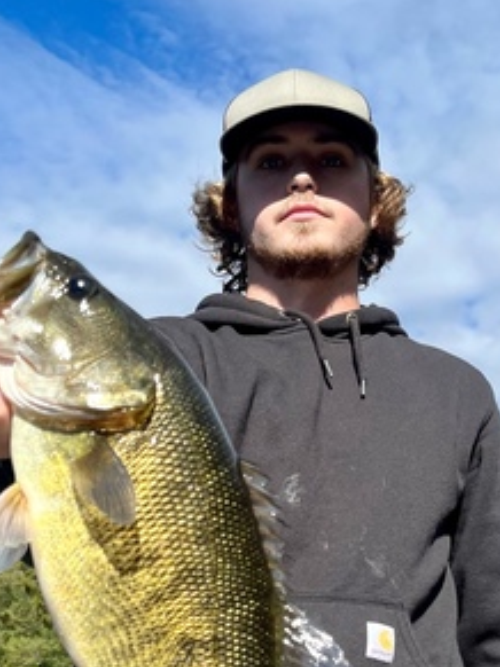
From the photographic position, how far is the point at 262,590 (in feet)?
8.00

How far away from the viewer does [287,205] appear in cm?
347

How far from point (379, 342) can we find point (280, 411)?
46 centimetres

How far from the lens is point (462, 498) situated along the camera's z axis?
10.4 ft

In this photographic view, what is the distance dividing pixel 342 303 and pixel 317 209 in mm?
324

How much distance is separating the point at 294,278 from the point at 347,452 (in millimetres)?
710

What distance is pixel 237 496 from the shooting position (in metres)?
2.43

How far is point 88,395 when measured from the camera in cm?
242

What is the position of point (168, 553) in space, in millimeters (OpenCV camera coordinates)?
(-171, 461, 2354)

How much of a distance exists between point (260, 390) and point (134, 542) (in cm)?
88

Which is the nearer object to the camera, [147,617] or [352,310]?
[147,617]

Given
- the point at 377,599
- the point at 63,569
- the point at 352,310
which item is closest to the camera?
the point at 63,569

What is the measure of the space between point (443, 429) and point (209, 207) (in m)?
1.46

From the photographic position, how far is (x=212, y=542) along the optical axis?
2391mm

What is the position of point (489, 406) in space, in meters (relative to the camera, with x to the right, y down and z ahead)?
(0.71, 0.22, 3.33)

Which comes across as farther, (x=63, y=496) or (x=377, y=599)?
(x=377, y=599)

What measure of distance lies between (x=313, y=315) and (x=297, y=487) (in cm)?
78

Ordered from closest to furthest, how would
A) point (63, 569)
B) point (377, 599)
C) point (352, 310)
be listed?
point (63, 569) → point (377, 599) → point (352, 310)

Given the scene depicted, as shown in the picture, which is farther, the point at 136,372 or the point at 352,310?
the point at 352,310

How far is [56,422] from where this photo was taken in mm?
2385

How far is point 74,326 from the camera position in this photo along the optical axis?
247 centimetres

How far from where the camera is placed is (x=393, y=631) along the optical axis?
274cm

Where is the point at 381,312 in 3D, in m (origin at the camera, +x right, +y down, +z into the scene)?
(0.40, -0.06, 3.45)
